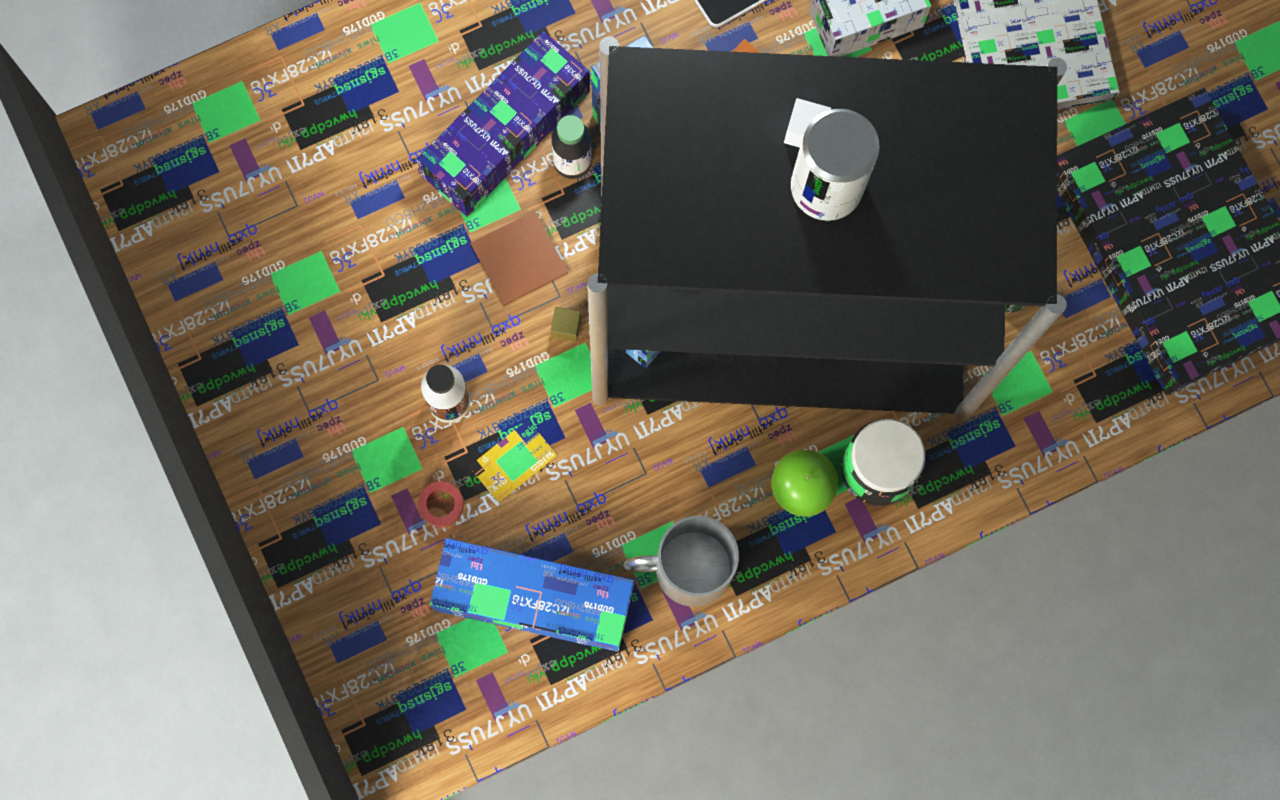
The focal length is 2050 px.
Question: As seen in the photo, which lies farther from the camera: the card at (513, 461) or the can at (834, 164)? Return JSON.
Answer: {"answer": "card"}

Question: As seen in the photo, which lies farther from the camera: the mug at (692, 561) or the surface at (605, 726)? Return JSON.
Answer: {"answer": "surface at (605, 726)"}

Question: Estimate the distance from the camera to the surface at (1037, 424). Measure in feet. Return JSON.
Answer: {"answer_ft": 7.7}

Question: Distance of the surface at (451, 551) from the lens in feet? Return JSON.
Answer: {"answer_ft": 7.4}

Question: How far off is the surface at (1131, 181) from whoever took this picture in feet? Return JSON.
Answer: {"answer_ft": 7.7}

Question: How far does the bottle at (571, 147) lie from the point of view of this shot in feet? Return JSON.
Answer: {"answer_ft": 7.6}

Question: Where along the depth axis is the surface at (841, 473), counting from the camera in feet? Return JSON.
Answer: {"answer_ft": 7.6}

